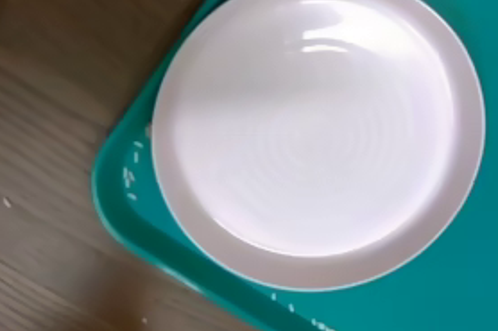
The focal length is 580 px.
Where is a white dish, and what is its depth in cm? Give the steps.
Location: (321, 118)
Endpoints: (153, 131), (484, 131)
Apparent span = 484 - 153 = 331 px
Actual span: about 19.1 cm
Distance from the camera = focal length * actual span / apparent span = 580 * 19.1 / 331 = 33.5 cm
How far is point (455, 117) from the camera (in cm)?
34.2
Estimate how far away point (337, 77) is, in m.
0.330
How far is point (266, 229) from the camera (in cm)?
35.7
